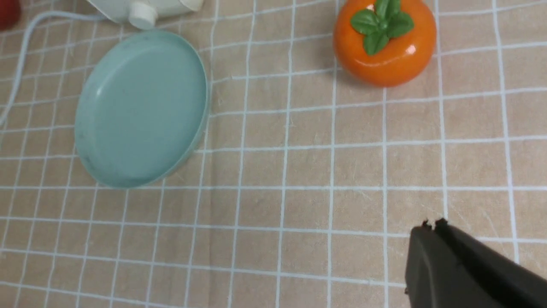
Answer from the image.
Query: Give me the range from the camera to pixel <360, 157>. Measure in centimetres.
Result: approximately 36.2cm
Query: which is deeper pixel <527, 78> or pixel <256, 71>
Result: pixel <256, 71>
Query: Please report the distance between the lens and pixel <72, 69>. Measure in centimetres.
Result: approximately 54.4cm
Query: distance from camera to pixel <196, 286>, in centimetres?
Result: approximately 39.3cm
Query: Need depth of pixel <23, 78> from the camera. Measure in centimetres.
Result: approximately 58.2cm
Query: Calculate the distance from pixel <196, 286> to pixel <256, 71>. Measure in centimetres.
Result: approximately 23.5cm
